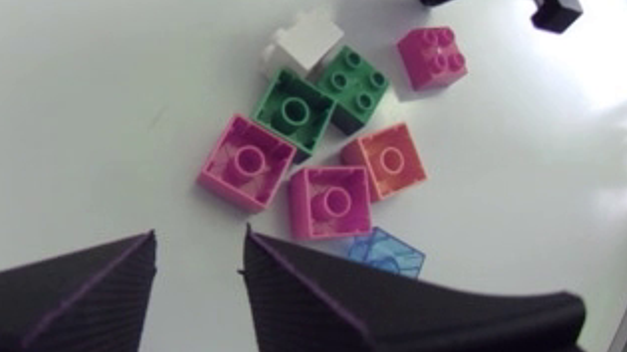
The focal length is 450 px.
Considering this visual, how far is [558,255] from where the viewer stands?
0.284 m

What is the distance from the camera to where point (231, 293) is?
0.645 ft

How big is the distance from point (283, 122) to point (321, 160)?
34 millimetres

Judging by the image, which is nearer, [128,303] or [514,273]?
[128,303]

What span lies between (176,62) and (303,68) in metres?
0.064

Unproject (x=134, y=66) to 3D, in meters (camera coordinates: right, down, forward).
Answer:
(-0.085, -0.053, 0.201)

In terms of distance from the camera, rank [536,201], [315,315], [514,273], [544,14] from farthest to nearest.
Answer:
[536,201] → [514,273] → [544,14] → [315,315]

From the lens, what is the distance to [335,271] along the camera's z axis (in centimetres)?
8.1

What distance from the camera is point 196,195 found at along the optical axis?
0.656 feet

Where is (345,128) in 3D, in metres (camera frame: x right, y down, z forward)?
(0.017, -0.024, 0.232)

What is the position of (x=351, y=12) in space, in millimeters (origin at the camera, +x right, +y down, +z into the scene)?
(26, -95, 258)

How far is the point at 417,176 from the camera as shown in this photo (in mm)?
223

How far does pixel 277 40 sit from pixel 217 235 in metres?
0.094

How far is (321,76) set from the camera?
0.218 metres

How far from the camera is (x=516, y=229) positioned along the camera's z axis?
27.1 cm

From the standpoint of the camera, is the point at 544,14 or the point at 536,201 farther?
the point at 536,201

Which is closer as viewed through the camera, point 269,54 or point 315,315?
point 315,315

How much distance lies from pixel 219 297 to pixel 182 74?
10.8 centimetres

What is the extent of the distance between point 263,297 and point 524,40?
1.024 feet

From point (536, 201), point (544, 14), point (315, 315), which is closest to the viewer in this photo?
point (315, 315)

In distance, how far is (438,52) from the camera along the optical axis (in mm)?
252

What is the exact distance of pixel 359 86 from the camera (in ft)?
0.736

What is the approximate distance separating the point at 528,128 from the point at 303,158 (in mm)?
185
